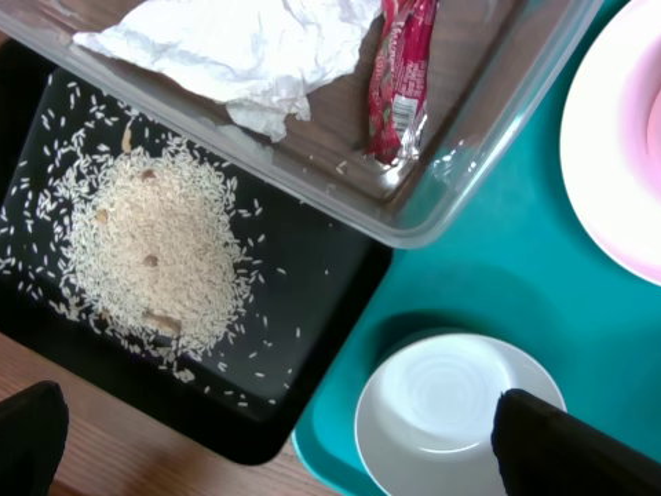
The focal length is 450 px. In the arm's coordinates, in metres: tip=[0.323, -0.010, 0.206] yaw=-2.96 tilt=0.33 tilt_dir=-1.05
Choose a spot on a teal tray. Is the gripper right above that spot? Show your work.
Teal tray: at (515, 280)
Going straight down, the gripper lands at: (319, 249)
Error right in the image ≈ 0.128 m
Error up in the image ≈ -0.016 m
Image right, in the arm's axes = (cos(yaw), sin(yaw)) = (cos(-2.96), sin(-2.96)) = (-0.984, -0.181)
Image up, in the arm's axes = (-sin(yaw), cos(yaw)) = (0.181, -0.984)
Move = error right × image right + error up × image up = 0.128 × (-0.984, -0.181) + (-0.016) × (0.181, -0.984) = (-0.129, -0.007) m
Goal = tip + move = (0.323, -0.010) + (-0.129, -0.007) = (0.194, -0.017) m
Distance to move = √((-0.129)² + (-0.007)²) = 0.129 m
Lined up (within 0.02 m)? 0.129 ≥ 0.02, so no
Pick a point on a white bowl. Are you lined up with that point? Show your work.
White bowl: at (435, 387)
Going straight down, the gripper lands at: (319, 249)
Error right in the image ≈ 0.082 m
Error up in the image ≈ -0.092 m
Image right, in the arm's axes = (cos(yaw), sin(yaw)) = (cos(-2.96), sin(-2.96)) = (-0.984, -0.181)
Image up, in the arm's axes = (-sin(yaw), cos(yaw)) = (0.181, -0.984)
Move = error right × image right + error up × image up = 0.082 × (-0.984, -0.181) + (-0.092) × (0.181, -0.984) = (-0.097, 0.076) m
Goal = tip + move = (0.323, -0.010) + (-0.097, 0.076) = (0.226, 0.066) m
Distance to move = √((-0.097)² + 0.076²) = 0.123 m
Lined up (within 0.02 m)? 0.123 ≥ 0.02, so no
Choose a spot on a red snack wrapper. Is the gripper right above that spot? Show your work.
Red snack wrapper: at (398, 81)
Going straight down, the gripper lands at: (319, 249)
Error right in the image ≈ 0.043 m
Error up in the image ≈ 0.100 m
Image right, in the arm's axes = (cos(yaw), sin(yaw)) = (cos(-2.96), sin(-2.96)) = (-0.984, -0.181)
Image up, in the arm's axes = (-sin(yaw), cos(yaw)) = (0.181, -0.984)
Move = error right × image right + error up × image up = 0.043 × (-0.984, -0.181) + 0.100 × (0.181, -0.984) = (-0.024, -0.106) m
Goal = tip + move = (0.323, -0.010) + (-0.024, -0.106) = (0.299, -0.116) m
Distance to move = √((-0.024)² + (-0.106)²) = 0.109 m
Lined up (within 0.02 m)? 0.109 ≥ 0.02, so no
